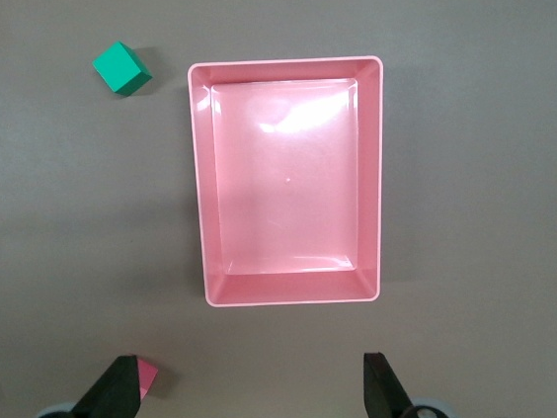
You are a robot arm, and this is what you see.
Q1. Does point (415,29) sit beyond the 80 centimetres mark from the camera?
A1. No.

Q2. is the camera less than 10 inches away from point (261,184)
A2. No.

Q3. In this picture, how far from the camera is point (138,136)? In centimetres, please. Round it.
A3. Estimated at 59 centimetres.

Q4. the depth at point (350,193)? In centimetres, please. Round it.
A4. 60 centimetres or so.

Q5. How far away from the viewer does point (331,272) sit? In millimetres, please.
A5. Approximately 612 millimetres.

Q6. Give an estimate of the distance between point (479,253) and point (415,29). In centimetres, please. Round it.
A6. Approximately 36 centimetres.

